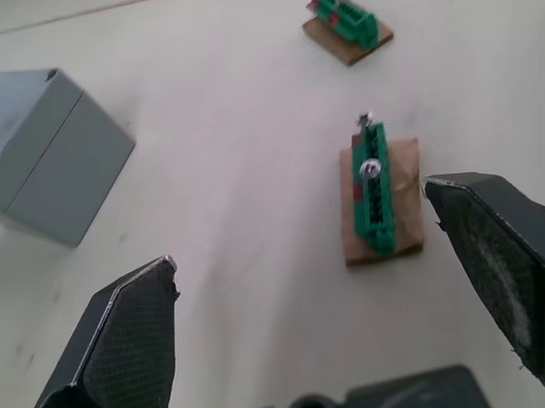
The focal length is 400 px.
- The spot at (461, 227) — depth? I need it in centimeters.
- 8.6 cm.
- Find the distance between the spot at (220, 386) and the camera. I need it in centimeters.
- 12.4 cm.
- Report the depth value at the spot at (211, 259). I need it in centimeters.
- 14.9 cm.
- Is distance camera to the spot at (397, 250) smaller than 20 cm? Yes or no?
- Yes.
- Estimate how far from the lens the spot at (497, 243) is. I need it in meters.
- 0.072 m.
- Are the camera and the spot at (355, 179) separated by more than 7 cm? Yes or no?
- Yes.
